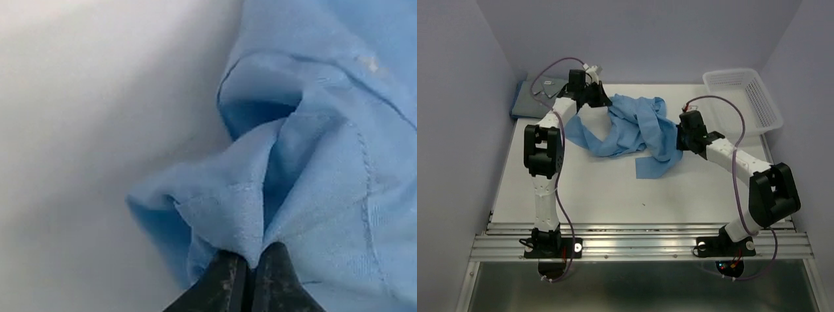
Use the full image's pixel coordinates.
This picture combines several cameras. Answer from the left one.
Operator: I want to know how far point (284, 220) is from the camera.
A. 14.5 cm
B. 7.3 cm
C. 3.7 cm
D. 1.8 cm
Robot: A
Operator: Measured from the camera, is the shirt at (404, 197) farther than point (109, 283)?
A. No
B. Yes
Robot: A
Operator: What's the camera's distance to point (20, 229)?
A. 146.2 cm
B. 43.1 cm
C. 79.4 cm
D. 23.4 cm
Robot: D
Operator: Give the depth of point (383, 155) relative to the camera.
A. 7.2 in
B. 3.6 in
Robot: A
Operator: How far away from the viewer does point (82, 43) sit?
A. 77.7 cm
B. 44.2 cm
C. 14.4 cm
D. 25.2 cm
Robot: D
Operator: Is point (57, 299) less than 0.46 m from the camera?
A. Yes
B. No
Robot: A
